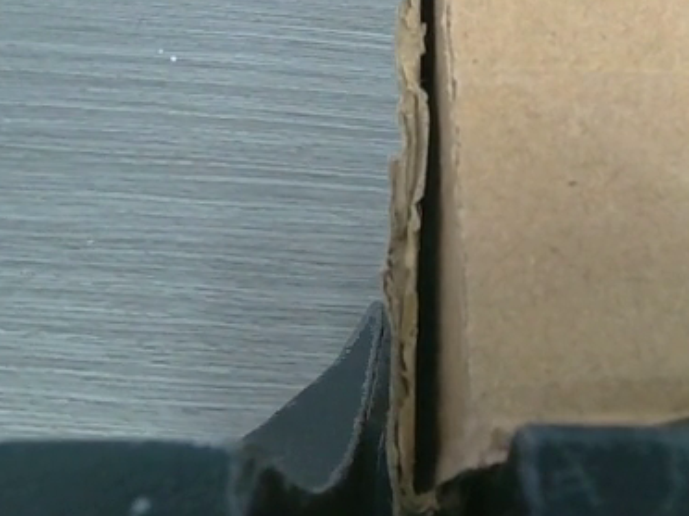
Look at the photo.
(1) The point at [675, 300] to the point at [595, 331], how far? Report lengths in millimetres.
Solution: ~9 mm
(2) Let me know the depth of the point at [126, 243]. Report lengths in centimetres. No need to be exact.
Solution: ~26 cm
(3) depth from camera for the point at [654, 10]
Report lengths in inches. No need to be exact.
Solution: ~3 in
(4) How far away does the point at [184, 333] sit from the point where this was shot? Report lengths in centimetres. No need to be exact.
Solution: ~25 cm
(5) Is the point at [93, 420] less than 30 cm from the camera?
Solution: yes
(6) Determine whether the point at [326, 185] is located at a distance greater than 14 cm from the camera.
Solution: yes
